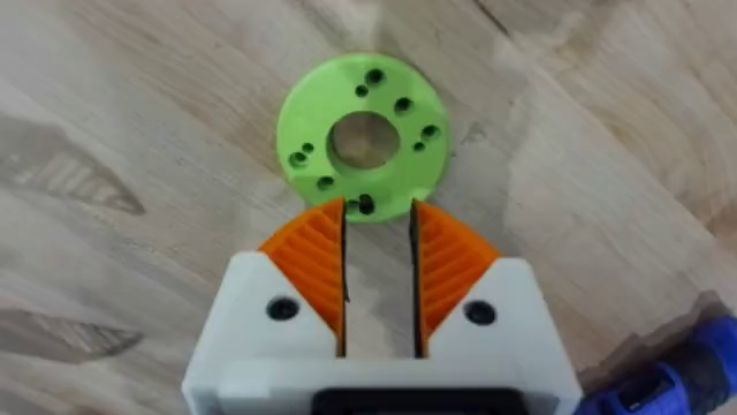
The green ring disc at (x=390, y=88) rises 2cm from the work surface.
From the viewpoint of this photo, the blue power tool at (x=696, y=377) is 27cm away.
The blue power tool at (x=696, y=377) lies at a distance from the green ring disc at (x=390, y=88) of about 27cm.
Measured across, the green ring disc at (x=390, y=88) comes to 9cm.
